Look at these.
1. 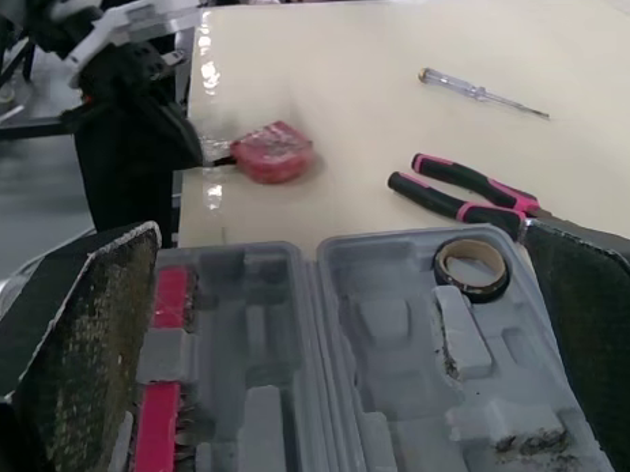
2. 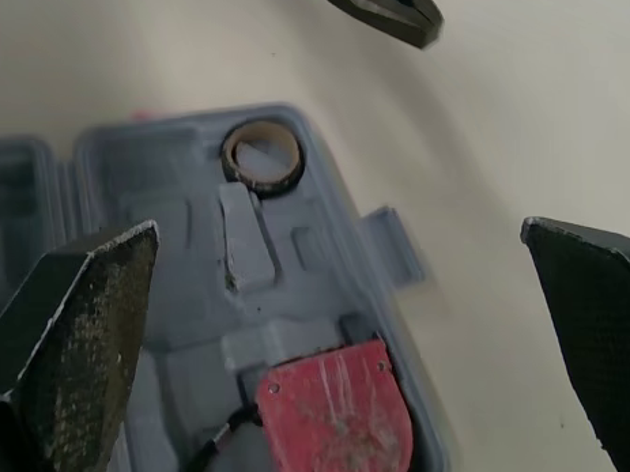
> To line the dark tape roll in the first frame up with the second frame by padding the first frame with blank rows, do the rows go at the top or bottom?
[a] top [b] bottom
[b] bottom
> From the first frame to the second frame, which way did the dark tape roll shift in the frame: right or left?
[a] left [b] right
[a] left
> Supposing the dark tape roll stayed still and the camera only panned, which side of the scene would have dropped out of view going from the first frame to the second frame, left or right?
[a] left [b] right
[a] left
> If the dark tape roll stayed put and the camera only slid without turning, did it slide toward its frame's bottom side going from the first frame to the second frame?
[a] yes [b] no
[a] yes
